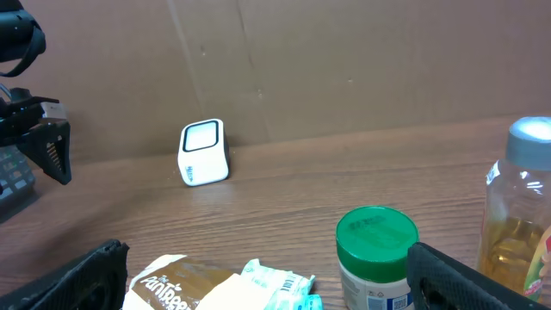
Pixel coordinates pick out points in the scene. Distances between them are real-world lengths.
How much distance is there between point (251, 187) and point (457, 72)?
0.44m

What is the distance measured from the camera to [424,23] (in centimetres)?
49.1

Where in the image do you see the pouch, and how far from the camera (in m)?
(185,288), 0.239 m

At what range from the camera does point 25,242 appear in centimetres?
48.0

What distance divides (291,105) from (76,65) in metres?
0.53

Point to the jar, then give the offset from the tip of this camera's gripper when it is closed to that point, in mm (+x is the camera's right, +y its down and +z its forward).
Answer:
(375, 257), offset (75, 41, 107)

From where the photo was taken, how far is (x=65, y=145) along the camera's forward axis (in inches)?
14.04

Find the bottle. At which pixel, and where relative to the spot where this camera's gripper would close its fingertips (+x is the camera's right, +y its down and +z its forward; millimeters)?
[521,214], offset (167, 6, 91)

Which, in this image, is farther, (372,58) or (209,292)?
(372,58)

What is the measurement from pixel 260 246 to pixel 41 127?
0.30m

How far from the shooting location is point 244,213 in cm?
42.7

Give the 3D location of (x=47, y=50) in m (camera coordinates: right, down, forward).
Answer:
(-0.539, -0.248, 0.662)

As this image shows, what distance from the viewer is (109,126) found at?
28.77 inches

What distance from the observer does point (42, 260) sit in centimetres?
42.4

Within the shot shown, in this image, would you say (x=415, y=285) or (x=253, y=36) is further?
(x=253, y=36)

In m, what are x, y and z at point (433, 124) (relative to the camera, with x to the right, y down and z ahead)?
(0.325, -0.060, 0.562)

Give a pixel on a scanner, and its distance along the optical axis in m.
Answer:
(204, 152), 0.519 m

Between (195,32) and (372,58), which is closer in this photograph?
(372,58)

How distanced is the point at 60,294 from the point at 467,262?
33.4 cm

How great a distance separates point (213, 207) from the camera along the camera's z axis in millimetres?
456

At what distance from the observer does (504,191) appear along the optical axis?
0.620 ft
